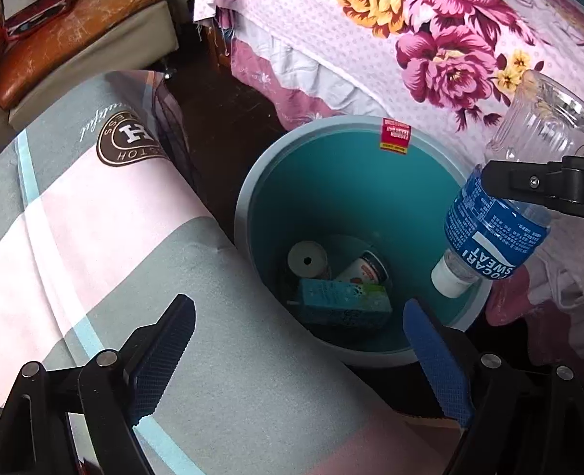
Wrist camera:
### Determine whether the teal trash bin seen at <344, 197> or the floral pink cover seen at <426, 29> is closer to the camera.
The floral pink cover

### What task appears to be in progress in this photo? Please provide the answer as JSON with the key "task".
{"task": "placing a plastic bottle into a bin"}

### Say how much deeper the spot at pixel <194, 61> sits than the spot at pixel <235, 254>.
0.830m

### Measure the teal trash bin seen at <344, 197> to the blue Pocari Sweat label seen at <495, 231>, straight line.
0.248m

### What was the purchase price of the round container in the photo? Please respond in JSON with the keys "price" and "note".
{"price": null, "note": "The price cannot be determined from the photo."}

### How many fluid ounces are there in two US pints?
There are 32 US fluid ounces in two US pints.

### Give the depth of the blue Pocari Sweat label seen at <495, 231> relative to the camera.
0.131m

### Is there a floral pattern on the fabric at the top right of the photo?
Yes, there is.

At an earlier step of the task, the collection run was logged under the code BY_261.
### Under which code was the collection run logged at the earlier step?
BY_261

